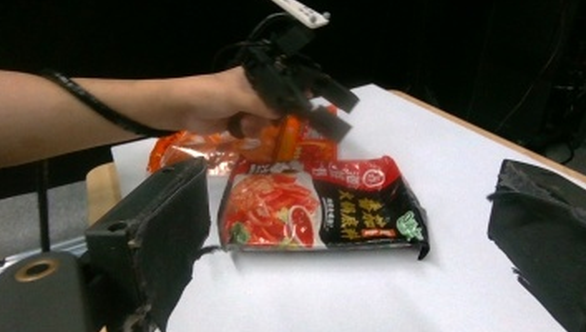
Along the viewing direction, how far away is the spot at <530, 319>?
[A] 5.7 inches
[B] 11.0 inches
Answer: [B] 11.0 inches
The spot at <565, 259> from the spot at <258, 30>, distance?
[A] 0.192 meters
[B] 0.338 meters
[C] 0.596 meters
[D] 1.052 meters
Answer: [B] 0.338 meters
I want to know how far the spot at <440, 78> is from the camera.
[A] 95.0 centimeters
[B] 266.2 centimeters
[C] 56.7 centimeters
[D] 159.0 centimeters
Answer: [D] 159.0 centimeters
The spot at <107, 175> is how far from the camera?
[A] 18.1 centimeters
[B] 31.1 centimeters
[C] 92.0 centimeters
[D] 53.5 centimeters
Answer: [D] 53.5 centimeters
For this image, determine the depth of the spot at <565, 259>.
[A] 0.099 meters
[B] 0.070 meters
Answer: [B] 0.070 meters
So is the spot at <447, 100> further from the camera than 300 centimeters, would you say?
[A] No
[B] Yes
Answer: [A] No
